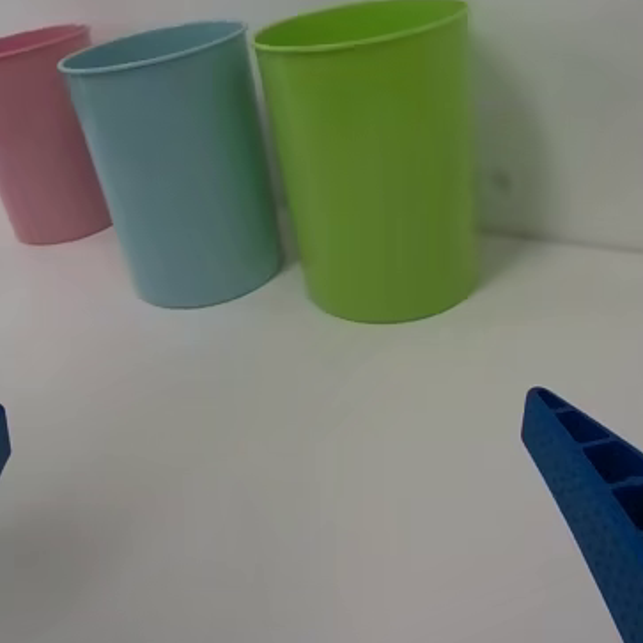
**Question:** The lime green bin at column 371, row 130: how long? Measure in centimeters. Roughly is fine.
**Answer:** About 26 centimeters

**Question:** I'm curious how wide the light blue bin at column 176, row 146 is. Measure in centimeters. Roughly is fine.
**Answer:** About 14 centimeters

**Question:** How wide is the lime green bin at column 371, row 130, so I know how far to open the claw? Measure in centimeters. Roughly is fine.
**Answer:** About 14 centimeters

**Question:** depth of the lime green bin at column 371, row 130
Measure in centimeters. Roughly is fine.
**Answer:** About 47 centimeters

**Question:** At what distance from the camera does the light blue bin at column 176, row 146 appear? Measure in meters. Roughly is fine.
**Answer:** About 0.56 meters

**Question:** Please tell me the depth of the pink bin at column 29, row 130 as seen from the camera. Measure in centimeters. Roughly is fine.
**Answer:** About 75 centimeters

